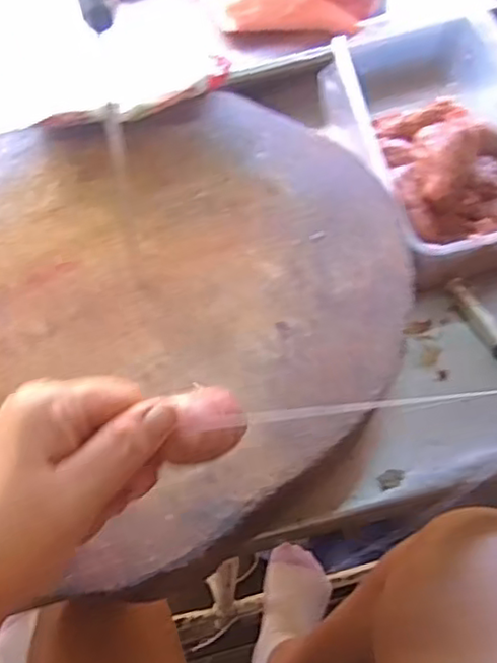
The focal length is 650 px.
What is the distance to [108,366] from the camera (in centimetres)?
44.3

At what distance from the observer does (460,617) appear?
50.0 cm

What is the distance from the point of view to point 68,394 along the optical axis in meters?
0.257

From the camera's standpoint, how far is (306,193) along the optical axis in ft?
1.746

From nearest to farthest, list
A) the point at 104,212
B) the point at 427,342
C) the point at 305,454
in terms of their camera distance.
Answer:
the point at 305,454, the point at 104,212, the point at 427,342

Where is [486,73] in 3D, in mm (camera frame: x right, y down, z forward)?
(215, -234, 674)

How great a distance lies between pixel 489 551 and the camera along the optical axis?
1.692 ft

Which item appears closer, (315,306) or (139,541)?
(139,541)

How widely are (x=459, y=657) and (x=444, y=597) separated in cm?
4.6

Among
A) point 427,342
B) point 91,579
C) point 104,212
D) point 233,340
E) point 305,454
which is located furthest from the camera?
point 427,342

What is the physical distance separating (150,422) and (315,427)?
18.0cm

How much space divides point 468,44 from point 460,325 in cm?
27.2

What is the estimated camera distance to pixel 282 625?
0.829 metres

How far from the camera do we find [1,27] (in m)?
0.766

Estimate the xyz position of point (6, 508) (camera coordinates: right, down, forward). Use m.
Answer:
(-0.089, 0.065, 0.227)

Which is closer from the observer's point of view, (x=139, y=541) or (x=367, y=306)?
(x=139, y=541)

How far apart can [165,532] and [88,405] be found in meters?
0.156

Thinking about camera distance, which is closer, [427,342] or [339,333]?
[339,333]

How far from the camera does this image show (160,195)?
526 mm

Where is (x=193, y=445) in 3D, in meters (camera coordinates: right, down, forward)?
(-0.024, 0.049, 0.276)

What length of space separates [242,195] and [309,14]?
30.3 cm

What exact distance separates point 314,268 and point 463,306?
167 millimetres

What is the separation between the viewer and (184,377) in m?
0.440
